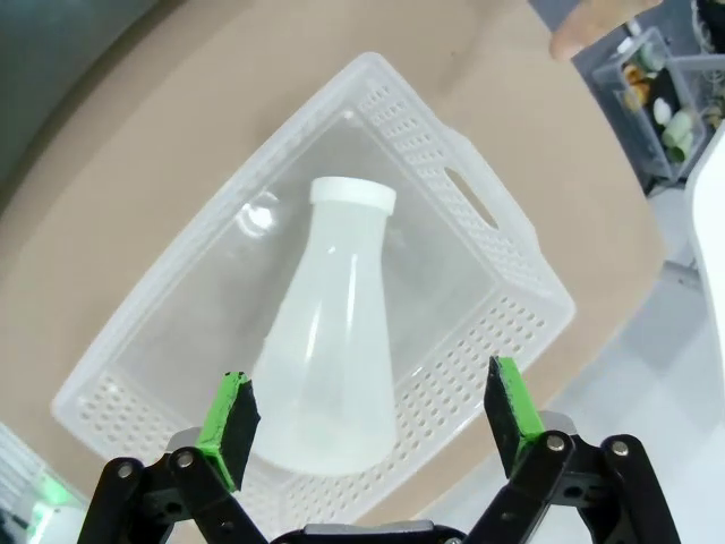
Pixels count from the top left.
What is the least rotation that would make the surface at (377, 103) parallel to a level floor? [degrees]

86

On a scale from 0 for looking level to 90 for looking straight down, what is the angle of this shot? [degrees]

73

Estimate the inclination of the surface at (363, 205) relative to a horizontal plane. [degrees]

13

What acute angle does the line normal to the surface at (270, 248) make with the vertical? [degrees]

0

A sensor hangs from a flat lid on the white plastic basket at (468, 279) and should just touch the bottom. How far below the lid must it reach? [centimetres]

7

